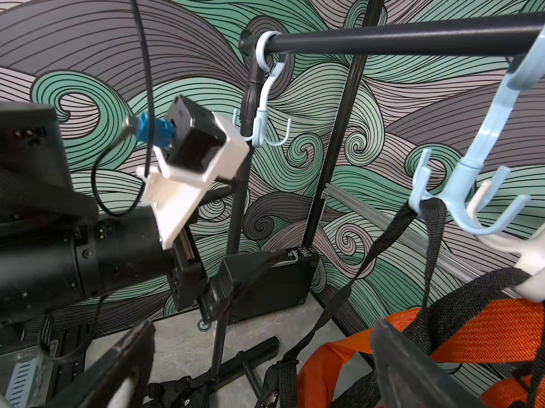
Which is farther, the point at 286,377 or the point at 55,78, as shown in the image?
the point at 55,78

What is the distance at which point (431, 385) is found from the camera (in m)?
0.067

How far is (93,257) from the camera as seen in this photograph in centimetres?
15.7

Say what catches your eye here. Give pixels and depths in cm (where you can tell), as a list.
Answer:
- white hook (544, 262)
- pale blue hook (469, 182): 16.0 cm

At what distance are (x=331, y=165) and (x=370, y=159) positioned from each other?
140 mm

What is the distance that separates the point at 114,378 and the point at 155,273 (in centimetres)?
12.4

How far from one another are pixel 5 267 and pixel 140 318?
25.99 inches

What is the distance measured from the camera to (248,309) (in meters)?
0.755

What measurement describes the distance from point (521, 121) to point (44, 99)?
903mm

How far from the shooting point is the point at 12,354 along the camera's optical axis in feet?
1.694

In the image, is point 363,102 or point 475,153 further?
point 363,102

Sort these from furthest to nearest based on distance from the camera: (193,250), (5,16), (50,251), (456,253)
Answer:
(456,253), (5,16), (193,250), (50,251)

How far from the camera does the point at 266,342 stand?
696mm

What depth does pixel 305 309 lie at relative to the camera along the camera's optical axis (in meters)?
0.868

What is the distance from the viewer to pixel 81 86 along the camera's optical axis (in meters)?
0.422

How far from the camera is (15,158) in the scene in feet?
0.381

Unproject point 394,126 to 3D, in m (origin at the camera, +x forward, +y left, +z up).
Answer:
(0.661, -0.330, 0.200)

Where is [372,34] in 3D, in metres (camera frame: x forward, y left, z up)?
(0.186, -0.077, 0.124)
